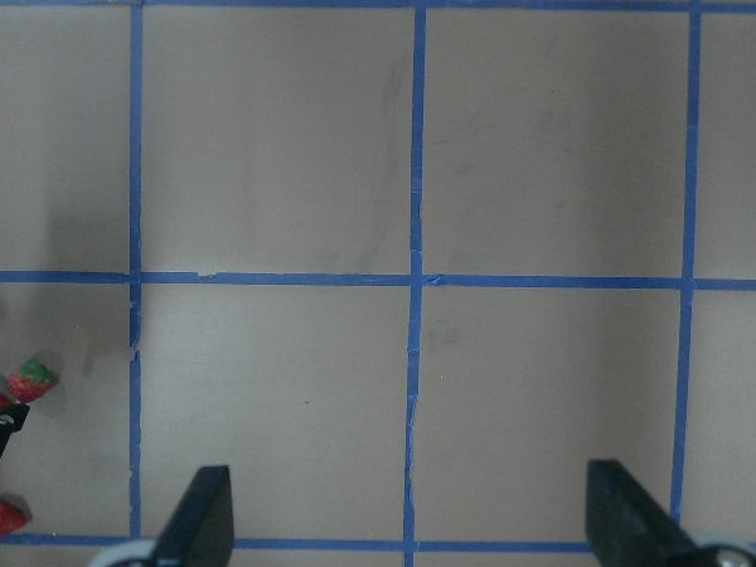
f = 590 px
Query: What's the approach distance from the fingertips to the strawberry at 29,383? Answer in a sentence.
Result: Measured along the approach axis, the fingertips are short of the strawberry at 29,383 by 31.3 cm.
Query: Is the strawberry at 29,383 positioned to the left or right of the gripper in this frame? Answer in a sentence.
Result: From the hand's current position, the strawberry at 29,383 is to the left.
